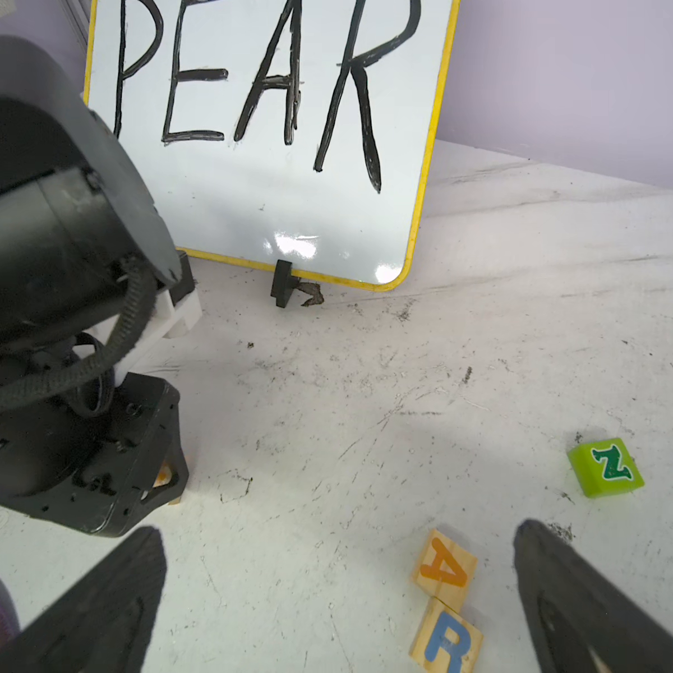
**If an object at the centre and the green cube seen at (603, 464) were listed from right to left, would the green cube seen at (603, 464) be listed after or before the centre object?**
before

**Suppose a toss meant for the green cube seen at (603, 464) hit the block seen at (446, 648) instead. Did it go wide to the right or left of the target, as seen by the camera?**
left

**For someone looking through this camera's viewfinder, is the block seen at (446, 648) on their right or left?**
right

